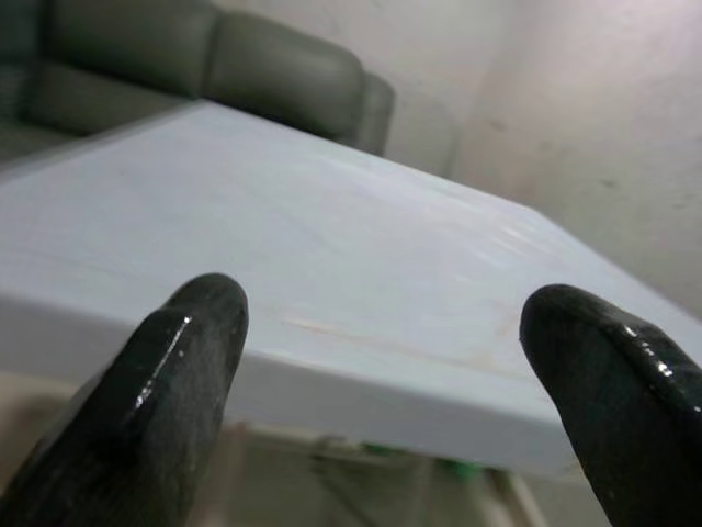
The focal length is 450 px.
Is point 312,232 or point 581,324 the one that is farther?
point 312,232

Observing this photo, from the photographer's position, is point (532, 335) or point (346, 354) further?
point (346, 354)

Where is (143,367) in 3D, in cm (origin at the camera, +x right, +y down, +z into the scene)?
(-3.0, 1.5, 6.3)

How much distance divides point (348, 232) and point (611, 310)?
36.0 centimetres

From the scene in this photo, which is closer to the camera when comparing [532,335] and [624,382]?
[624,382]

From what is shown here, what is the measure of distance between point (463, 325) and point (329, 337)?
0.418 ft

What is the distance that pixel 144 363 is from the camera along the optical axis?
0.063 m

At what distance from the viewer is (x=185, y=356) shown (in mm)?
67

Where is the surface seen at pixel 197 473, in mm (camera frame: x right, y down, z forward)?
(-27, 36, 75)

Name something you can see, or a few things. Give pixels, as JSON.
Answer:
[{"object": "sofa", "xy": [219, 67]}]

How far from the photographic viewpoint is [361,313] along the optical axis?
285 millimetres

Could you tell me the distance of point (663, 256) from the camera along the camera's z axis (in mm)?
950

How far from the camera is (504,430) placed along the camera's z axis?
229 mm

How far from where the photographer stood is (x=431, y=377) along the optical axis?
23.3 centimetres

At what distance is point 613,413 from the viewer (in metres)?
0.071

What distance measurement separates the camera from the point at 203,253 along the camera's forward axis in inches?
11.06

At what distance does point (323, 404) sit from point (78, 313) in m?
0.110
